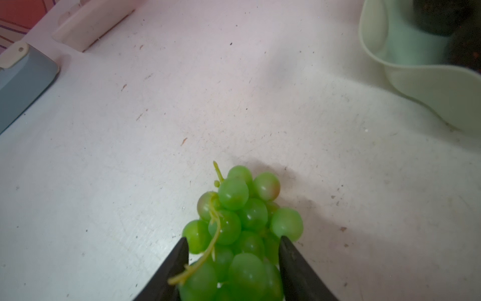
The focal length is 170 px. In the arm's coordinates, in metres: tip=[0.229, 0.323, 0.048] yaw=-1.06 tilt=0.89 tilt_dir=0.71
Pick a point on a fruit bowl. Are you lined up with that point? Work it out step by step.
Fruit bowl: pixel (409, 50)
Where the gripper would land, going straight down: (241, 240)
Offset right in the picture ≈ 0.153 m
Offset up in the picture ≈ 0.138 m
Picture right, in the arm's axes = (cos(yaw), sin(yaw)) = (cos(-1.06), sin(-1.06)) = (0.489, -0.872)
Picture up, in the arm's axes = (-sin(yaw), cos(yaw)) = (0.872, 0.489)
Move = offset right * picture right + offset up * picture up = 0.153 * (0.489, -0.872) + 0.138 * (0.872, 0.489) = (0.195, -0.066) m
New position = tip + move = (0.229, 0.323) + (0.195, -0.066) = (0.424, 0.257) m
Length of the move = sqrt(0.195^2 + (-0.066)^2) = 0.206 m
Lined up (within 0.02 m)? 0.206 >= 0.02, so no
